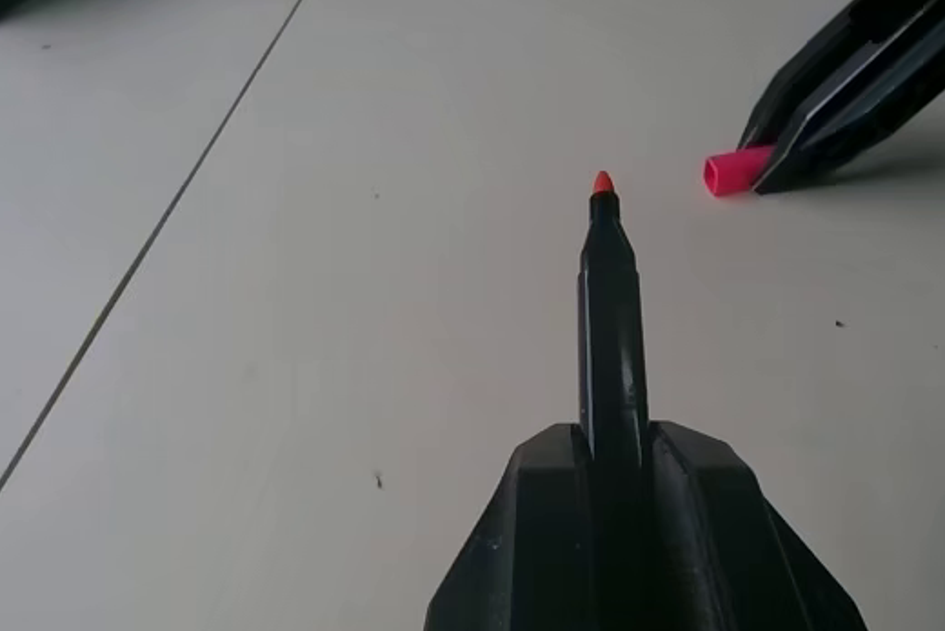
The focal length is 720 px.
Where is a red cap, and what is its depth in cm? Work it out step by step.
Location: (729, 171)
Opposite edges: (703, 179), (765, 164)
Size in pixels = sqrt((765 - 703)^2 + (179 - 164)^2) = 64 px
Actual size ≈ 2.0 cm
Depth = focal length * actual size / size in pixels = 720 * 2.0 / 64 = 22.5 cm
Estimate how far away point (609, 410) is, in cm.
9.2
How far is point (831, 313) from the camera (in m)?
0.197
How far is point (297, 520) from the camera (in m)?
0.173
